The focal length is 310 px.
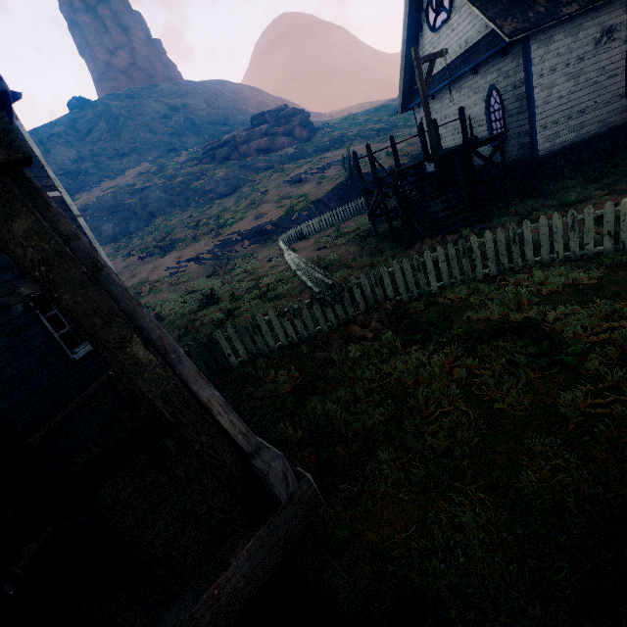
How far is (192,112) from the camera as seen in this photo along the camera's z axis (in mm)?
61750

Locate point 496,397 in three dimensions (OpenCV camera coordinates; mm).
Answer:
(2297, 1053, 3941)

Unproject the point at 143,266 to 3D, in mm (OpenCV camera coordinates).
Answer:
(-14792, -4050, 27281)

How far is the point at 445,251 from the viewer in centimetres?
690

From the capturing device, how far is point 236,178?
38.8m

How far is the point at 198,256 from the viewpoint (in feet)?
81.9

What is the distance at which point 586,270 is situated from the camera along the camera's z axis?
5.87 meters

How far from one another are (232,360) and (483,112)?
593 inches

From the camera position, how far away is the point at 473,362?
4676 mm

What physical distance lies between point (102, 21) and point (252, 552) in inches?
3837

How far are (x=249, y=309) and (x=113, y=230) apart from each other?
124 ft

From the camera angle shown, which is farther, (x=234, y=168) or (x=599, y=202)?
(x=234, y=168)

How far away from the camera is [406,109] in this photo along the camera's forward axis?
1966 cm

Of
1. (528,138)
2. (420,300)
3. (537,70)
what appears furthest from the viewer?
(528,138)

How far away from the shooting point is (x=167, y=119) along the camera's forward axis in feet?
195

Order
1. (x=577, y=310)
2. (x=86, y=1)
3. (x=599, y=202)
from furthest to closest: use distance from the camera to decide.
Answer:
(x=86, y=1), (x=599, y=202), (x=577, y=310)

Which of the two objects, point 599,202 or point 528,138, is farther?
point 528,138

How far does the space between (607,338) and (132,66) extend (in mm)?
92044

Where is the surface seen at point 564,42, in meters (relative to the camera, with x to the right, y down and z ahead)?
(8.54, -9.21, 10.66)

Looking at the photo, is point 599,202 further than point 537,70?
No

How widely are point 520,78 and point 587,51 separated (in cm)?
213

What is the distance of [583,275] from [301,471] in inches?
267

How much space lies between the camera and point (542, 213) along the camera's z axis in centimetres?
898
